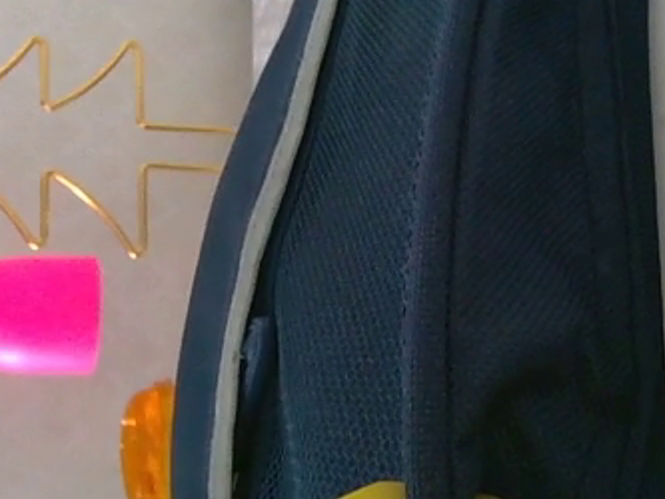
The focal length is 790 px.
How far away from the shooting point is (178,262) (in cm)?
75.0

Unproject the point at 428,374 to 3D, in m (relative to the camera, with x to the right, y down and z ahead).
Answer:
(0.010, 0.013, 0.082)

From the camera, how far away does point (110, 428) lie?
71.0cm

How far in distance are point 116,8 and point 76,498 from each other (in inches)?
17.40

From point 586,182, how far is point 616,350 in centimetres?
2.2

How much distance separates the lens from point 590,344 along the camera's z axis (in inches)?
3.56

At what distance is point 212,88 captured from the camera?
0.787m

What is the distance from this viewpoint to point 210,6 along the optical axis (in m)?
0.800

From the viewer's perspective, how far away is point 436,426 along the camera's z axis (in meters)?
0.080

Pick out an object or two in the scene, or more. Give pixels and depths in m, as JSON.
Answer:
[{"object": "navy fabric", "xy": [454, 408], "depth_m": 0.081}]

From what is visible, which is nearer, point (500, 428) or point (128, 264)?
point (500, 428)

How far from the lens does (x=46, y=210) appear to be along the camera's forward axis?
0.709 metres

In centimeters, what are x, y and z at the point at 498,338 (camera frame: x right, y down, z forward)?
(1.8, 1.0, 8.5)

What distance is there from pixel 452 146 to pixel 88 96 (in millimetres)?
701

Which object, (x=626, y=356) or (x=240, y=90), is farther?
(x=240, y=90)

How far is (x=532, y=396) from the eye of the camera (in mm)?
87

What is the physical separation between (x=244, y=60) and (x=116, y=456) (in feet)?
1.294
